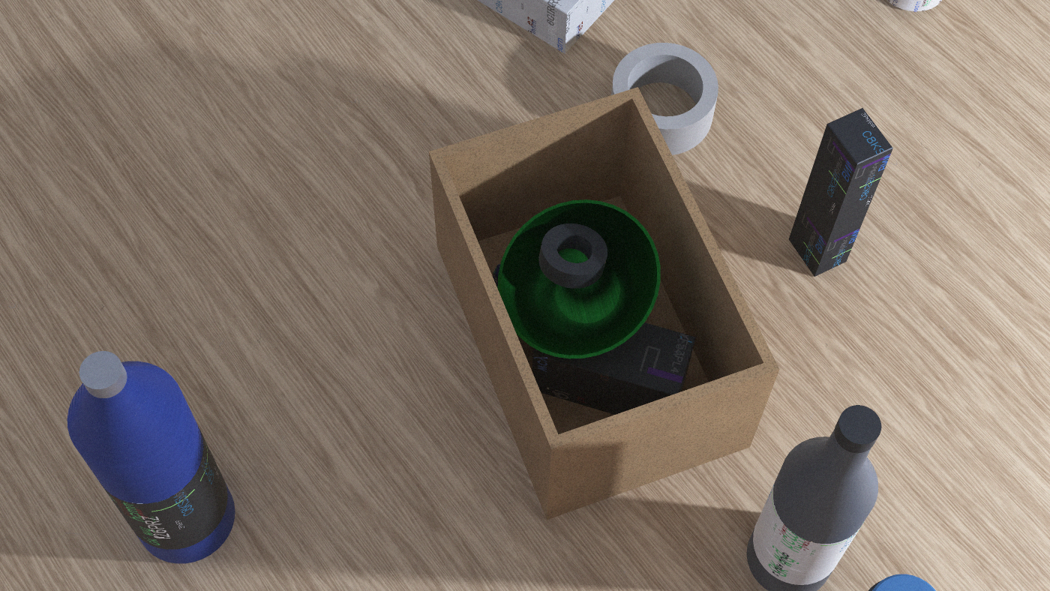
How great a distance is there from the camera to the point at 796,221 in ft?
4.696

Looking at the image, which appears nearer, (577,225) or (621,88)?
(577,225)

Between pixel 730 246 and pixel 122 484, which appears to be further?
pixel 730 246

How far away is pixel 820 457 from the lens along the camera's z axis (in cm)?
110.5

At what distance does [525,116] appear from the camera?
1.532 metres

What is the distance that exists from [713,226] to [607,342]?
24.0cm

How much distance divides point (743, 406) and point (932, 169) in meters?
0.403

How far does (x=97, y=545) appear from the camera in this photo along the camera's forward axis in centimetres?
131.5

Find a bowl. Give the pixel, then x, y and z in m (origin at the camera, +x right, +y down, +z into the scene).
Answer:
(592, 306), at (0.060, 0.010, 1.324)

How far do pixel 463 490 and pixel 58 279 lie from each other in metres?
0.451

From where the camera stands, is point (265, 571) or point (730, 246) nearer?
point (265, 571)

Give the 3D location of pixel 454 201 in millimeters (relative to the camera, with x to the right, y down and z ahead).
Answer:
(-61, -82, 1285)

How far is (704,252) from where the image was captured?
4.182 ft

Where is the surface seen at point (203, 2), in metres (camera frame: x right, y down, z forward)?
(-0.346, -0.315, 1.597)

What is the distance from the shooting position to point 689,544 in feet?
4.330

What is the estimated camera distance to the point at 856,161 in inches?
49.93

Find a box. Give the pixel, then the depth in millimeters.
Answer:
(839,190), 1319 millimeters

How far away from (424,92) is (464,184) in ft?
0.726

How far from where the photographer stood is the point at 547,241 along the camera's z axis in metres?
1.305
